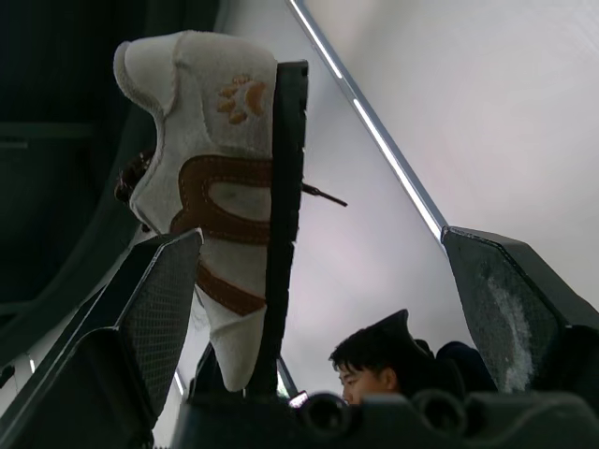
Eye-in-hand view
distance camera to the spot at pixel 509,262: 7 centimeters.
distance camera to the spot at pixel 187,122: 13 centimeters.
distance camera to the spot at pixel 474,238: 9 centimeters.
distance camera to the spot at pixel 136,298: 7 centimeters.
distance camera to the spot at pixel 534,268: 7 centimeters.
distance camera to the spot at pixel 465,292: 9 centimeters.
